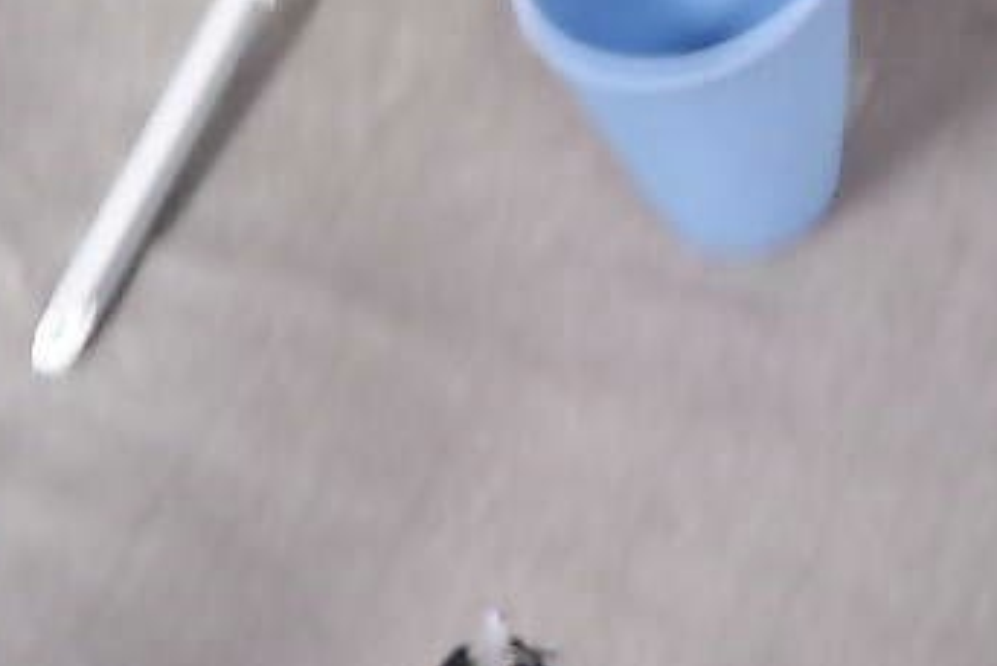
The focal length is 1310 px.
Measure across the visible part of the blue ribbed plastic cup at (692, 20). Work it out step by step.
True size ~ 7.9 cm
Endpoints: (518, 12), (847, 28)
Size in pixels = sqrt((847 - 518)**2 + (28 - 12)**2) = 329 px
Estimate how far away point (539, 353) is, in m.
0.409
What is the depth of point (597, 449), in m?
0.390
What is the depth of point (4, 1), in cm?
55.7
